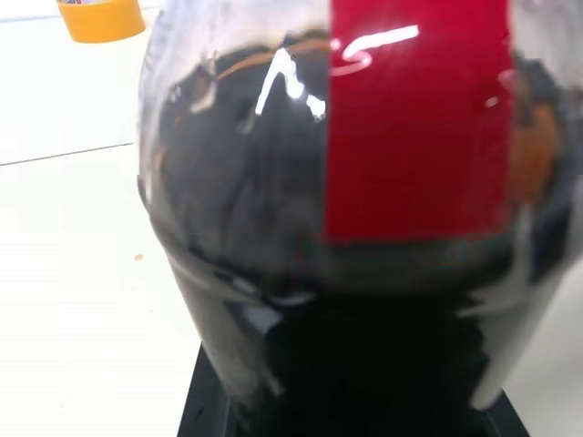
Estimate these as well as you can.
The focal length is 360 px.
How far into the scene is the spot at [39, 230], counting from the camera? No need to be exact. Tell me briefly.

19cm, roughly.

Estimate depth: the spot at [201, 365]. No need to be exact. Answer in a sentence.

It's 8cm away.

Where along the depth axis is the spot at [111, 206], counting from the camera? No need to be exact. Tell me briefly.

Estimated at 21cm.

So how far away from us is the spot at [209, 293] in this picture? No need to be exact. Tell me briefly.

12cm from the camera.

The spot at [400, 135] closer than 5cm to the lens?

no

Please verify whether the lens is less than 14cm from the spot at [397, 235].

yes

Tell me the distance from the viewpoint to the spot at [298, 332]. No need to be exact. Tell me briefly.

Close to 9cm.

